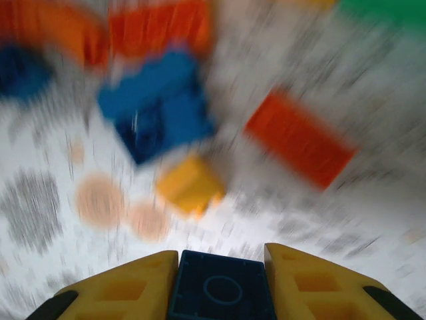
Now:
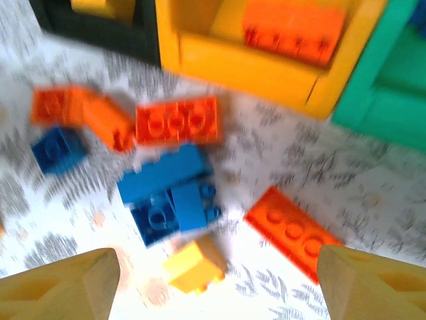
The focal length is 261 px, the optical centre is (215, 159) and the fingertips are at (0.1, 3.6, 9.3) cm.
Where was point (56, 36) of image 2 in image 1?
out of view
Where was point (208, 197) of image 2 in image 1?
[201, 106]
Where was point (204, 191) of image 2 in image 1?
[196, 101]
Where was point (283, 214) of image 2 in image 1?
[286, 120]
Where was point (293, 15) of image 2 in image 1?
out of view
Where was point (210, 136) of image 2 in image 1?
[198, 40]
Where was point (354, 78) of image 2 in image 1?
out of view
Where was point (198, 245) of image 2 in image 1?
[193, 163]
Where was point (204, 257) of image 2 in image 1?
[201, 174]
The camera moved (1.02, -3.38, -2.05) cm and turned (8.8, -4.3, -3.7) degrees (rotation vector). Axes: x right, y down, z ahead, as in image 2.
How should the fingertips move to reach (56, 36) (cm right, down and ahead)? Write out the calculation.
Same point in image 1: out of view, so can't triangulate
Estimated depth ~ 21.6 cm
Right of the camera ~ -13.4 cm
Down from the camera ~ -10.4 cm
Offset = (right, down, depth) - fingertips = (-13.4, -10.4, 21.6) - (0.1, 3.6, 9.3) = (-13.5, -14.0, 12.3) cm
Would closing now pinch that exact spot? no
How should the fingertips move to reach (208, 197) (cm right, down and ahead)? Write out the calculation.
Same point in image 1: (201, 106)
Lens distortion: small
With the camera's turn undone = (201, 106) rotated by (-8.8, 4.3, 3.7) degrees = (223, 147)
Parallax in y = 147 - 197 = -50 px
Pixels from centre = 147 - 159 = -12 px
Depth = (focal length * move down - pixels from centre * move ahead) / parallax = (261 * (-3.38) - (-12) * (-2.05)) / (-50) = (-882.18 - 24.6) / (-50) = -906.78 / (-50) = 18.1 cm
Right of the camera = (x - centre x) * depth / focal length = (208 - 215) * 18.1 / 261 = -0.5 cm
Down from the camera = (y - centre y) * depth / focal length = (197 - 159) * 18.1 / 261 = 2.6 cm
Offset = (right, down, depth) - fingertips = (-0.5, 2.6, 18.1) - (0.1, 3.6, 9.3) = (-0.6, -1.0, 8.8) cm
Would closing now pinch that exact spot? no
